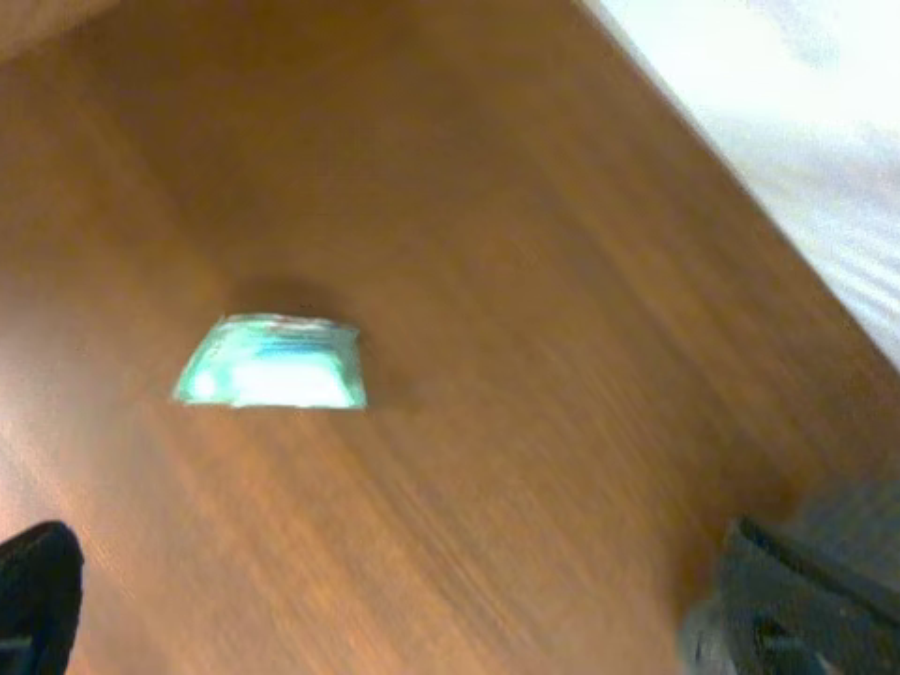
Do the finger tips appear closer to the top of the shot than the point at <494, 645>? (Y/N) Y.
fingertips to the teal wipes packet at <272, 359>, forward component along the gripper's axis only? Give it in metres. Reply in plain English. The along-axis distance from the fingertips to the teal wipes packet at <272, 359> works out to 0.296 m.
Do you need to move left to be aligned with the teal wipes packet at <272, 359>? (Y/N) Y
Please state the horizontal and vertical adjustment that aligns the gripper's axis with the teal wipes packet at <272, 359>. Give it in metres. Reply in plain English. To line the gripper up with the teal wipes packet at <272, 359> in its own frame, it should move 0.101 m left and 0.123 m down.
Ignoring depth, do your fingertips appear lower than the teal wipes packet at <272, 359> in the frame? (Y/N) Y.
